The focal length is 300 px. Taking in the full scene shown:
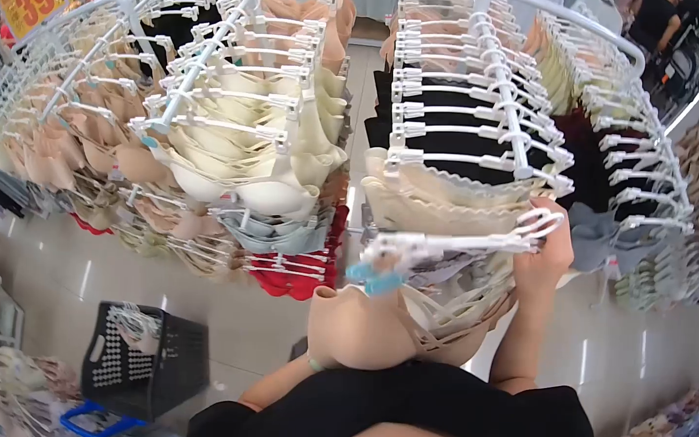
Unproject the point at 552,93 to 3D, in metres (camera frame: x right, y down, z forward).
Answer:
(0.476, -0.278, 0.537)

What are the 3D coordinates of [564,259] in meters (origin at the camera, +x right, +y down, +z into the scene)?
(0.226, 0.048, 0.257)

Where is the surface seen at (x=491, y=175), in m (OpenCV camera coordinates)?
(0.215, -0.061, 0.416)

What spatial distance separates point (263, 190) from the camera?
510 millimetres

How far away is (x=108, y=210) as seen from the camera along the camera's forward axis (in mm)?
754

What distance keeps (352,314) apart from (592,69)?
65.7cm

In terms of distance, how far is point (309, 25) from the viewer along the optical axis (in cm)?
43.8

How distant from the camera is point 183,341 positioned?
103.2cm

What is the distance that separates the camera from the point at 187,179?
50.0 centimetres

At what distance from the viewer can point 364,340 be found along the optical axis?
0.984ft

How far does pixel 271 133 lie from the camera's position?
0.35 meters

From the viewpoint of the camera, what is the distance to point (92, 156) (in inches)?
19.79

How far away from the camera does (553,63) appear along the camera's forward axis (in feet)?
1.70
